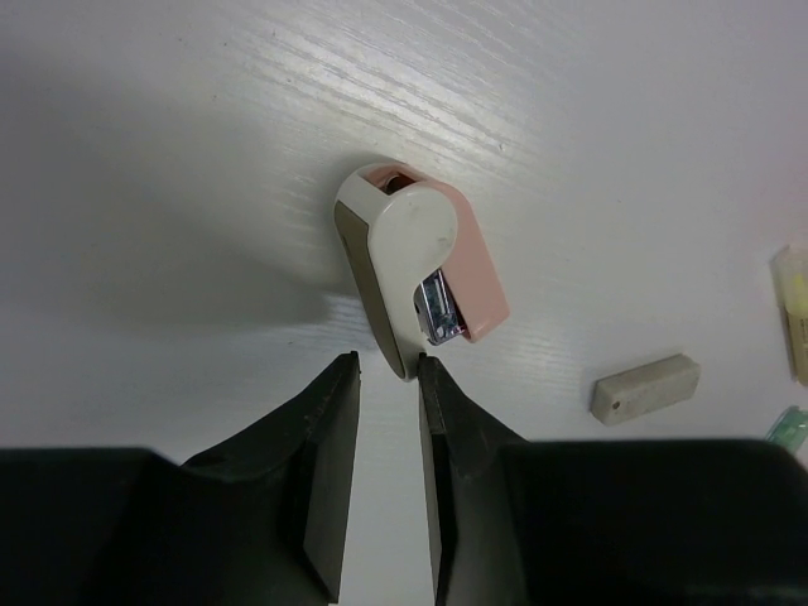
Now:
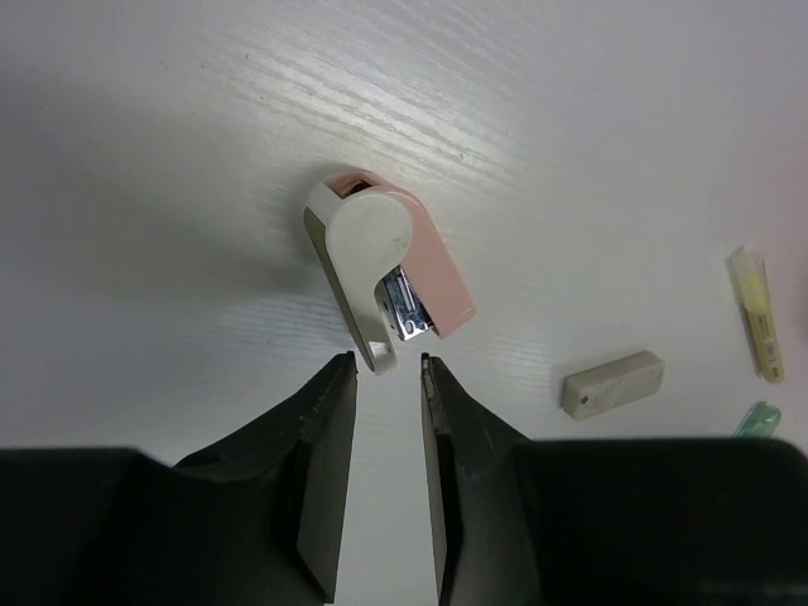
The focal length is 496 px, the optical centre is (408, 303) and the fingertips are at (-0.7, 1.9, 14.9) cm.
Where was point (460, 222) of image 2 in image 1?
[495, 218]
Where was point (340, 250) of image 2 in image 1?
[383, 250]
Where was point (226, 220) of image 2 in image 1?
[249, 215]
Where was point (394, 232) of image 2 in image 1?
[440, 231]
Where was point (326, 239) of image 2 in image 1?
[368, 238]
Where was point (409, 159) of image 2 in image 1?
[445, 149]
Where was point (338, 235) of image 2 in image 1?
[382, 234]
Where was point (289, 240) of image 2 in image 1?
[316, 236]
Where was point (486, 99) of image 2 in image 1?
[529, 84]
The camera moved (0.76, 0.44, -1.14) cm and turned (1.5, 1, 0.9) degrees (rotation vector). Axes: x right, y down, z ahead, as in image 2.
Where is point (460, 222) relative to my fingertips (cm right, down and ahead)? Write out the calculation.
Match in image 1: (495, 218)
Lens distortion: small
Without the rotation = (495, 218) rotated by (-1.5, -1, -0.9) degrees = (485, 230)
Disparity in x = 485 - 460 = 25 px
Pixels from centre = 485 - 408 = 77 px
Depth = (focal length * move right - pixels from centre * move ahead) / disparity = (496 * 0.76 - 77 * (-1.14)) / 25 = (376.96 - (-87.78)) / 25 = 464.74 / 25 = 18.6 cm
Right of the camera = (x - centre x) * depth / focal length = (460 - 408) * 18.6 / 496 = 2.0 cm
Down from the camera = (y - centre y) * depth / focal length = (222 - 303) * 18.6 / 496 = -3.0 cm
Offset = (right, down, depth) - fingertips = (2.0, -3.0, 18.6) - (-0.7, 1.9, 14.9) = (2.7, -4.9, 3.7) cm
If I closed now, would that point be between the fingertips? no
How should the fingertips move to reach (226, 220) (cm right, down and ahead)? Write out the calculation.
Match in image 1: (249, 215)
Lens distortion: small
Without the rotation = (249, 215) rotated by (-1.5, -1, -0.9) degrees = (239, 230)
Disparity in x = 239 - 226 = 13 px
Pixels from centre = 239 - 408 = -169 px
Depth = (focal length * move right - pixels from centre * move ahead) / disparity = (496 * 0.76 - (-169) * (-1.14)) / 13 = (376.96 - 192.66) / 13 = 184.3 / 13 = 14.2 cm
Right of the camera = (x - centre x) * depth / focal length = (226 - 408) * 14.2 / 496 = -5.2 cm
Down from the camera = (y - centre y) * depth / focal length = (220 - 303) * 14.2 / 496 = -2.4 cm
Offset = (right, down, depth) - fingertips = (-5.2, -2.4, 14.2) - (-0.7, 1.9, 14.9) = (-4.5, -4.3, -0.7) cm
If I closed now, would that point be between the fingertips? no
